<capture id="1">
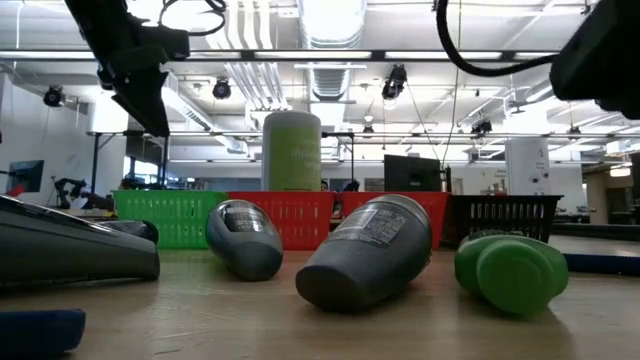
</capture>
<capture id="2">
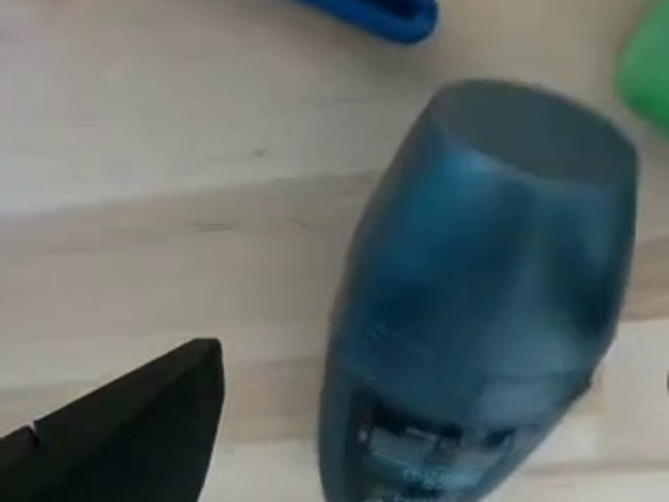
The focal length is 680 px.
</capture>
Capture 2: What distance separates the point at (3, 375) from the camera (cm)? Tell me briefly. Depth: 16.0cm.
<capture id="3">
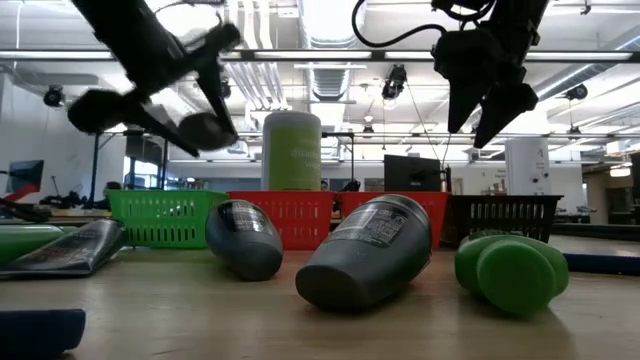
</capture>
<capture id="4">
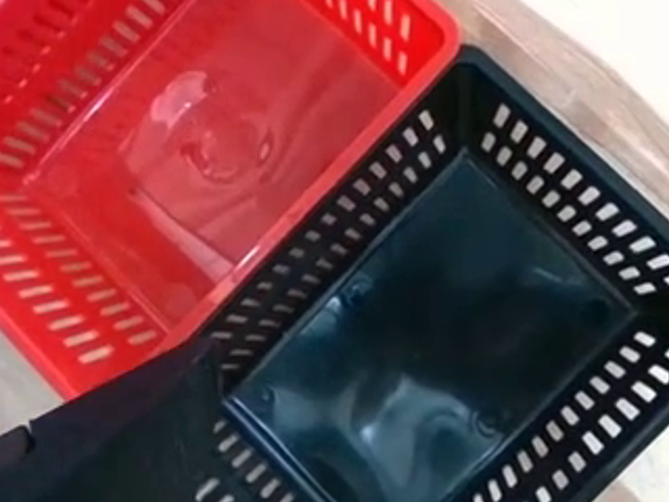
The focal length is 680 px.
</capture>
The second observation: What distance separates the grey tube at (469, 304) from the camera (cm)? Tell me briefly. Somewhere near 9.4cm.
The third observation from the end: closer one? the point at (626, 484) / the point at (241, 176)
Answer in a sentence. It's the point at (241, 176).
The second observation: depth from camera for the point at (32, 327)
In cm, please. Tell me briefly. 15.3cm, roughly.
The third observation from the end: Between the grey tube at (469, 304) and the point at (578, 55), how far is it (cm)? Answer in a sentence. That's roughly 5.2cm.
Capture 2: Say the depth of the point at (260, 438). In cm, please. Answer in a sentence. I'd say 17.0cm.
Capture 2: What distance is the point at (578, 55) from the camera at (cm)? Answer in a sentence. It's about 11.6cm away.
